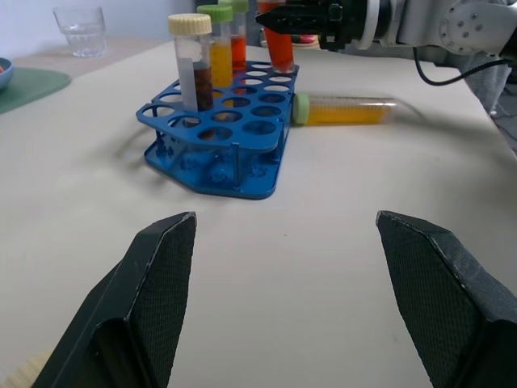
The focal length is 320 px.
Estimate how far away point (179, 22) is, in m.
0.243
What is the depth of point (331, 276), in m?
0.199
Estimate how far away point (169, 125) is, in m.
0.268
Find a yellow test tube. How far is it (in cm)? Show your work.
Location: (313, 109)
Endpoints: (344, 97), (344, 124)
Span in pixels = 124 - 97 = 27 px
Physical span ≈ 3.2 cm
Depth = focal length * physical span / span in pixels = 320 * 3.2 / 27 = 37.9 cm
